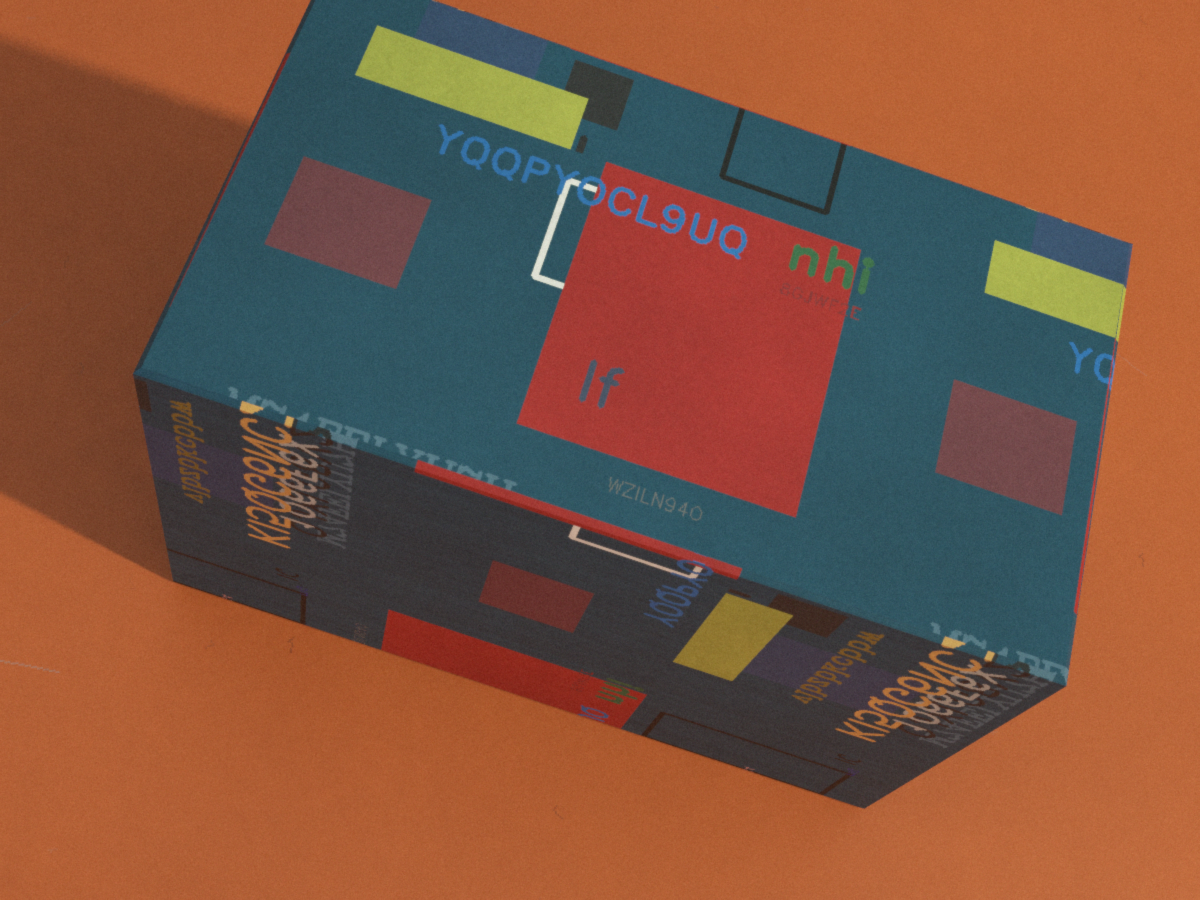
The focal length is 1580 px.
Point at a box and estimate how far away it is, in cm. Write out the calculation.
Pixel: (634, 402)
Edge pixels: (190, 253), (1086, 548)
Size in pixels = sqrt((1086 - 190)^2 + (548 - 253)^2) = 943 px
Actual size ≈ 11.7 cm
Distance = focal length * actual size / size in pixels = 1580 * 11.7 / 943 = 19.6 cm
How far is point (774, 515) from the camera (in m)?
0.19
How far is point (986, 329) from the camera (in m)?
0.21
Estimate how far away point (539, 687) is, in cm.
25.0
